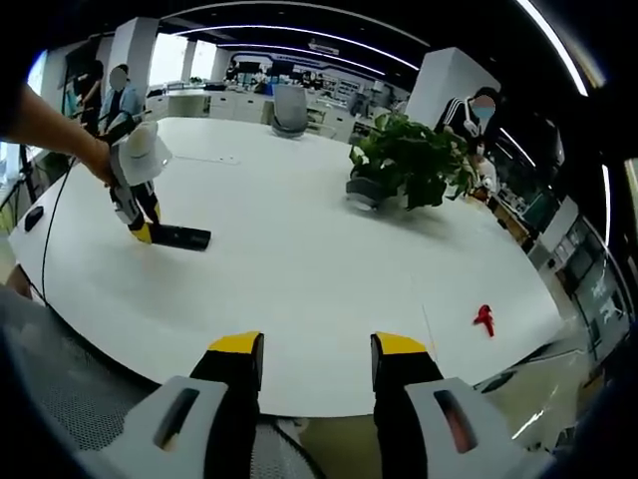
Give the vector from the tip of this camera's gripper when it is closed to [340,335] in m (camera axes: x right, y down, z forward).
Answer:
(0.019, 0.077, 0.141)

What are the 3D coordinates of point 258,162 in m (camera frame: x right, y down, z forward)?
(-0.187, -0.243, 0.611)

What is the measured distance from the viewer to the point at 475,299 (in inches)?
15.66

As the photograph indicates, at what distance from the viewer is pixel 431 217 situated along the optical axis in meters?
0.662

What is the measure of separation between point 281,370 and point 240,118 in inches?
112.11

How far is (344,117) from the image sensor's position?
2.310 metres

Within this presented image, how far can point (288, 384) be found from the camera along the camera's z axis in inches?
7.94

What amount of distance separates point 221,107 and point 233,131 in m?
2.045

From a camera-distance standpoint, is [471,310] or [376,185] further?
[376,185]

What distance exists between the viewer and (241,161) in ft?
1.934

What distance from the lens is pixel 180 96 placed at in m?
2.031

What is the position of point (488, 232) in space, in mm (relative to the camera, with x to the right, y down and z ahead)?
(864, -39, 807)

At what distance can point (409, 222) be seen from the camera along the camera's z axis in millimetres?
578

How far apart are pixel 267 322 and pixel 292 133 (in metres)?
0.881

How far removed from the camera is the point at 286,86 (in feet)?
4.552

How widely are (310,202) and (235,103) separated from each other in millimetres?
2562

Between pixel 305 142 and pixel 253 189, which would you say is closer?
pixel 253 189

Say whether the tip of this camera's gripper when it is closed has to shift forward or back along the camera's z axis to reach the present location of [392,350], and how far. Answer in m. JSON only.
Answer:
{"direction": "back", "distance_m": 0.040}

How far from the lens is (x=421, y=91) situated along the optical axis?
2.338m

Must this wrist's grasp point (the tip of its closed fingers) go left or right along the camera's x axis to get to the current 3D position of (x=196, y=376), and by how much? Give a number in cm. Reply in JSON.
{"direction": "left", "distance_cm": 6.1}

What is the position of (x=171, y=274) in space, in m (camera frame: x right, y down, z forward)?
(-0.220, 0.053, 0.258)

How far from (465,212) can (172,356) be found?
1.181 m

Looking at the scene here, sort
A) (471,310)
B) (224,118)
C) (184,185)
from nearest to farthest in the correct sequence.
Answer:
1. (471,310)
2. (184,185)
3. (224,118)

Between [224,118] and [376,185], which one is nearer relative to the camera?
[376,185]

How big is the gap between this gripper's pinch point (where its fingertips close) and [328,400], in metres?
0.152

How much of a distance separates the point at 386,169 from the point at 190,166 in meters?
0.554

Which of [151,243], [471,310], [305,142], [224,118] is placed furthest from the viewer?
[224,118]
